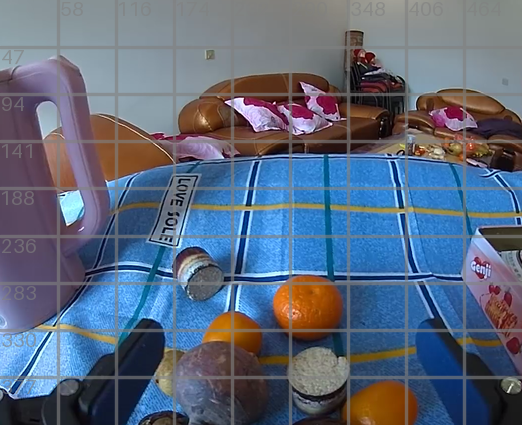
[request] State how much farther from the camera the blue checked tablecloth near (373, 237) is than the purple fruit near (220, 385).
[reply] 14.9 cm.
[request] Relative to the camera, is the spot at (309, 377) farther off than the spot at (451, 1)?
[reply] No.
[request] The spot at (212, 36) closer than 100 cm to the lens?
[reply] No.
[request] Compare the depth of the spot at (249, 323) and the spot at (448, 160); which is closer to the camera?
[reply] The spot at (249, 323).
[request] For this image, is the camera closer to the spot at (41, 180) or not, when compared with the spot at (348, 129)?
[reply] Yes.
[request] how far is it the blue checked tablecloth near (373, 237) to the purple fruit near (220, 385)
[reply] 20.1 cm.
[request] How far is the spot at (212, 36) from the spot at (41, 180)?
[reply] 263.4 cm.
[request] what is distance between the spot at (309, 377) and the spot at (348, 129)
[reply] 262.5 cm.
